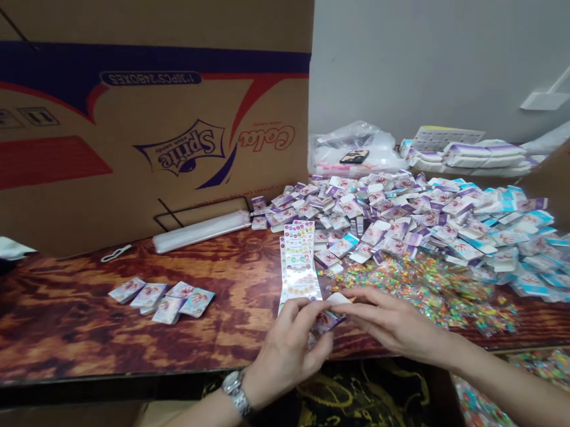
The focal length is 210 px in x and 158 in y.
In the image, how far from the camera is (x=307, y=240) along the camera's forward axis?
0.512 m

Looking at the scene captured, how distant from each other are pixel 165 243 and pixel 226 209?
0.194m

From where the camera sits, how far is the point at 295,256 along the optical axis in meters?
0.472

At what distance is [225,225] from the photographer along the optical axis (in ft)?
2.010

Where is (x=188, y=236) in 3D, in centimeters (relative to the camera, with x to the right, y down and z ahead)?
(-25.1, 8.3, 58.8)

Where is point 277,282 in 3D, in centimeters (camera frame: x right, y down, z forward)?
(-1.6, 21.6, 48.9)

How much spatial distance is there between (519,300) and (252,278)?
61.8cm

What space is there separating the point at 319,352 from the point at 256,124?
55.5 centimetres

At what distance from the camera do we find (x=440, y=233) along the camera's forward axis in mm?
467

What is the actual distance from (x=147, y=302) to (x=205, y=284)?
0.349 ft

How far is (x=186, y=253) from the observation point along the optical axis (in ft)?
1.928

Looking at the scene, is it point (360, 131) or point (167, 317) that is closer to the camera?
point (167, 317)

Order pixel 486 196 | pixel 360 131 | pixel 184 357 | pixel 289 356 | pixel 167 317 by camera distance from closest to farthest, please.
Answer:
pixel 289 356 → pixel 184 357 → pixel 167 317 → pixel 486 196 → pixel 360 131

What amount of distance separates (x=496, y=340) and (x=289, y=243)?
0.487 m

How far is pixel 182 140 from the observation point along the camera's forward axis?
45.9cm

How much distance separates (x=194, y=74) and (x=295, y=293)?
1.800 ft

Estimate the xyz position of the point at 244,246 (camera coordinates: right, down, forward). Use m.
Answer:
(-0.108, 0.122, 0.589)

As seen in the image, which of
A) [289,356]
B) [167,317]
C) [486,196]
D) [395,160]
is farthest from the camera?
[395,160]

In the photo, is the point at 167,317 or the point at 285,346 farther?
the point at 167,317

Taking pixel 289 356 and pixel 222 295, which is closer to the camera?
pixel 289 356

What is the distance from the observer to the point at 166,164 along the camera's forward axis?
0.485m

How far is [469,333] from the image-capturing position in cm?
35.7

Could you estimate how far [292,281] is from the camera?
0.418 metres
